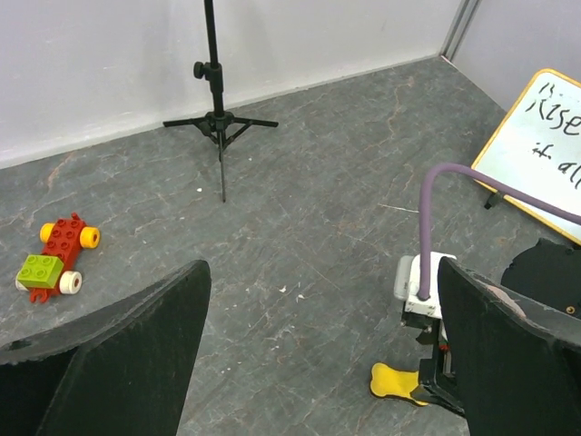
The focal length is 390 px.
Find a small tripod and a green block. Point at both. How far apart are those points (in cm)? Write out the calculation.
Small tripod: pixel (212, 123), depth ≈ 57.8 cm
Green block: pixel (42, 268), depth ≈ 43.6 cm
Difference in the image plane ≈ 24.8 cm
Depth difference = 57.8 - 43.6 = 14.2 cm
Distance = √(difference in the image plane² + depth difference²) = √(24.8² + 14.2²) = 28.6 cm
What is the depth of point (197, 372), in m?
0.445
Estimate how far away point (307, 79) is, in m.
0.761
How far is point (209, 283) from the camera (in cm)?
14.8
